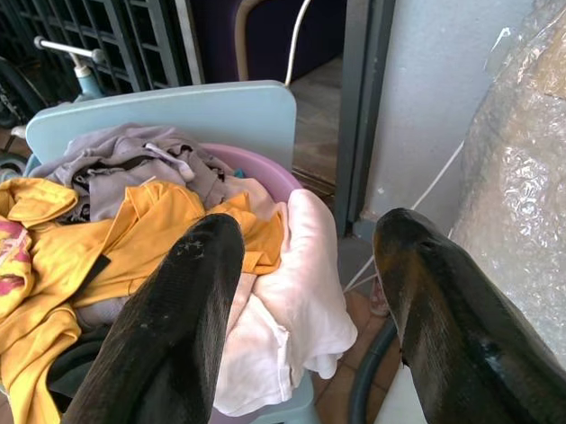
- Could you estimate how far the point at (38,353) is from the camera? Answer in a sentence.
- The depth is 26.8 centimetres.
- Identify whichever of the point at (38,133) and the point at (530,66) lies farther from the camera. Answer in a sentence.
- The point at (38,133) is the farther one.
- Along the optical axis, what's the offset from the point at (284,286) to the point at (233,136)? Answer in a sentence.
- The point at (233,136) is farther by 20.6 centimetres.
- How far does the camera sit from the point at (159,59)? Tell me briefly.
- Somewhere near 125.1 centimetres.
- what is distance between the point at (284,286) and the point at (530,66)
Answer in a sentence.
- I get 24.0 centimetres.
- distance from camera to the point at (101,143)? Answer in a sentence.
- It's 44.0 centimetres away.
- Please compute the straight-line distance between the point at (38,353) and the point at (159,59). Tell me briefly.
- Around 119.4 centimetres, point to point.
